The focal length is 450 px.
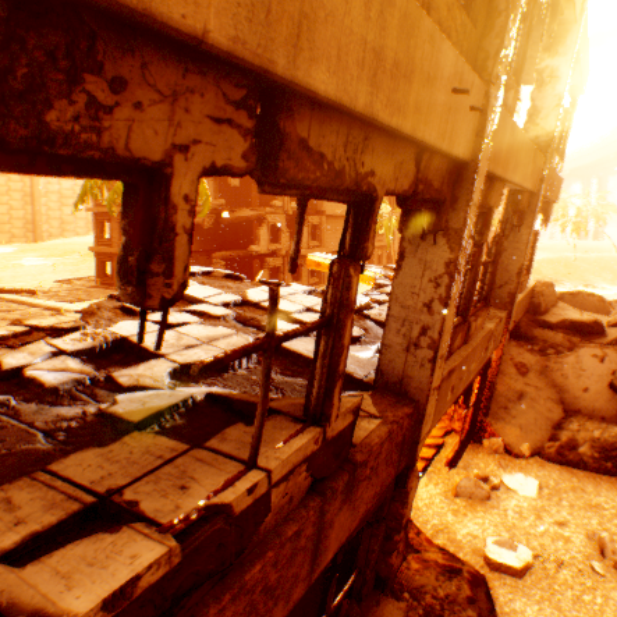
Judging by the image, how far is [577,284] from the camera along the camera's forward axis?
5033 cm

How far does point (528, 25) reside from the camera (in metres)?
4.81

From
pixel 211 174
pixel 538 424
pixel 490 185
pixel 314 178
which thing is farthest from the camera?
pixel 538 424

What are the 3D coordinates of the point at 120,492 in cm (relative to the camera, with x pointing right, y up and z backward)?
(-90, -88, -242)

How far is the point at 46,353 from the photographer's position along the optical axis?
14.7 ft

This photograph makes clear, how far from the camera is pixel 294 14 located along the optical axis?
1.51 metres

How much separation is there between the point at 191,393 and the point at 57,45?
279 centimetres

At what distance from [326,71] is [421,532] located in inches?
254

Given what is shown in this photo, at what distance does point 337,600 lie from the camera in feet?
14.7

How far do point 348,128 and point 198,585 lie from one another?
2.27 m

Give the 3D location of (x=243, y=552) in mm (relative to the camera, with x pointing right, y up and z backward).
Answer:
(-309, -1215, -2455)

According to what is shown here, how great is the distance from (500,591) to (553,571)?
3.00 feet

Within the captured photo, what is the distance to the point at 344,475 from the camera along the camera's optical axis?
3.24m

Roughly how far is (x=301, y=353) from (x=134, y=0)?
14.1 feet

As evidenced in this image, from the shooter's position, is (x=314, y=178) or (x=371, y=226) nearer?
(x=314, y=178)

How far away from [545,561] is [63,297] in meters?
34.2

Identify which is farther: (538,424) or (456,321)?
(538,424)

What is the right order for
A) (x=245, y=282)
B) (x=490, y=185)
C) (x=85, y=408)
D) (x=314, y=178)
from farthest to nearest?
(x=245, y=282) → (x=490, y=185) → (x=85, y=408) → (x=314, y=178)

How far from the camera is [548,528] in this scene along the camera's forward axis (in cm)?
660

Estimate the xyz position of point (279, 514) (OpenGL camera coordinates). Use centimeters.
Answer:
(-15, -117, -275)

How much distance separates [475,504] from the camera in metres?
7.16

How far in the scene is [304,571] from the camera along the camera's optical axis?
3.06 meters
